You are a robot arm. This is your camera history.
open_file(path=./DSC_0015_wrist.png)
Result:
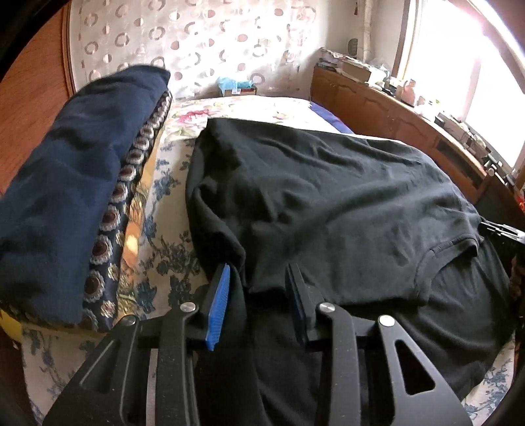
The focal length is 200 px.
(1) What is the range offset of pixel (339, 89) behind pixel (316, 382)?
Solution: 1361 mm
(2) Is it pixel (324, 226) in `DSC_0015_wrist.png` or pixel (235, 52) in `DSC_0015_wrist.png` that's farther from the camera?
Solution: pixel (235, 52) in `DSC_0015_wrist.png`
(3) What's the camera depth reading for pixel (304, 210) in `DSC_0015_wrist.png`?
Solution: 163 mm
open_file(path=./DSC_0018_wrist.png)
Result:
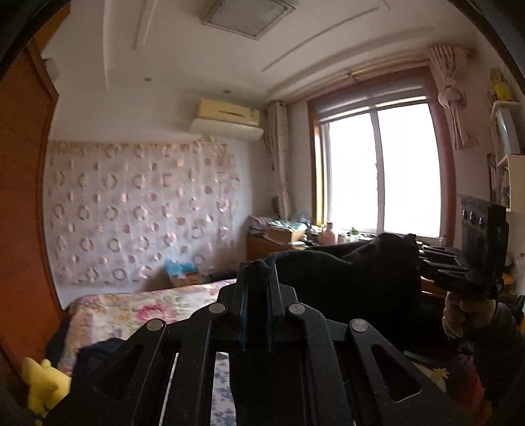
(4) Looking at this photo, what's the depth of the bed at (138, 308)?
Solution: 1064 mm
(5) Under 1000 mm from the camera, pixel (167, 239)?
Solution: no
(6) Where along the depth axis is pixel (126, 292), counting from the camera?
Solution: 1678 mm
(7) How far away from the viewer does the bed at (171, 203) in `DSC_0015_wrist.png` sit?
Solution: 168 mm
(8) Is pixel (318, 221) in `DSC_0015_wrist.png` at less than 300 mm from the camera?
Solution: yes
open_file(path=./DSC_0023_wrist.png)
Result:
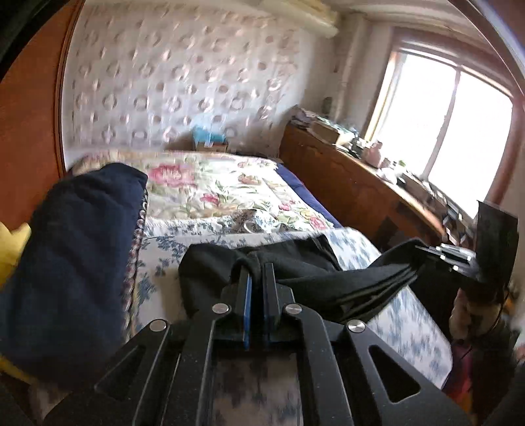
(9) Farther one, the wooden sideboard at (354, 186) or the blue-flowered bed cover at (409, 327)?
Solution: the wooden sideboard
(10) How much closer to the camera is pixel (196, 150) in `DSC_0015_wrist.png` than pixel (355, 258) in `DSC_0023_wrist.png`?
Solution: 175 mm
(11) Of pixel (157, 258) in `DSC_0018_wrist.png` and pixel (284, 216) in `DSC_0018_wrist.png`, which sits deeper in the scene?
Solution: pixel (284, 216) in `DSC_0018_wrist.png`
